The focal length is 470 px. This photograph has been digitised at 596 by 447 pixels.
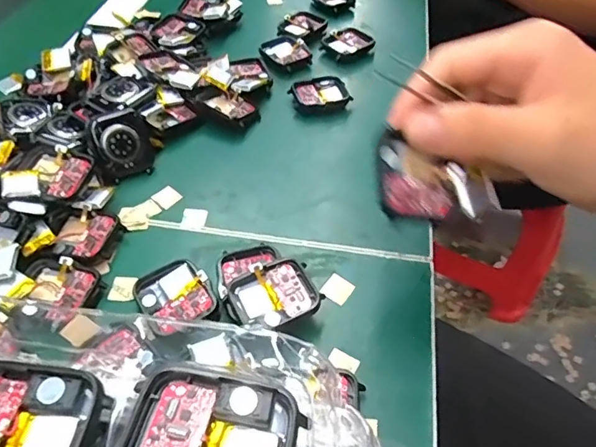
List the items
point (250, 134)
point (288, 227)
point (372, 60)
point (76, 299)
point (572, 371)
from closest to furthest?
point (76, 299) → point (288, 227) → point (250, 134) → point (372, 60) → point (572, 371)

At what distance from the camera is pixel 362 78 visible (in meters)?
0.41

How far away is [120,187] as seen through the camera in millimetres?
327

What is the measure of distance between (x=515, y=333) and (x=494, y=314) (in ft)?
0.19

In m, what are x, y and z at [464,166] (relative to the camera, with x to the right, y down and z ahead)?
(0.073, -0.025, 0.207)

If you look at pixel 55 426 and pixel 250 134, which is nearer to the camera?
pixel 55 426

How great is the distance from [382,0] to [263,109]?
0.23 metres

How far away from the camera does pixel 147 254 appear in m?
0.29

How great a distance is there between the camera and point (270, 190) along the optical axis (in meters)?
0.33

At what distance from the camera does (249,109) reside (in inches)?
14.54

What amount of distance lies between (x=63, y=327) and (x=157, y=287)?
0.05 m

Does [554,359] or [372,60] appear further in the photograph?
[554,359]

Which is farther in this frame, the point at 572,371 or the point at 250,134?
the point at 572,371

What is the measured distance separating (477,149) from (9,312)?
246 mm

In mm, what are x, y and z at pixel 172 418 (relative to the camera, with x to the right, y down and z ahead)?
(-34, 52, 126)

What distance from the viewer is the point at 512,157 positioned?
19.9cm

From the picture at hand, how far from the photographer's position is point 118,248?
0.29 meters

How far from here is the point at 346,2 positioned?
0.49m

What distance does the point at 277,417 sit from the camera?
13.0 centimetres

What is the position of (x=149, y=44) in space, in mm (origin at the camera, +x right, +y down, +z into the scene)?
(-128, -154, 406)

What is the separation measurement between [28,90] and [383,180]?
1.004ft

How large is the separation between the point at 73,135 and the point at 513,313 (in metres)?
0.98

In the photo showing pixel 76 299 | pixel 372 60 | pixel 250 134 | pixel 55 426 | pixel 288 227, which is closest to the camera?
pixel 55 426
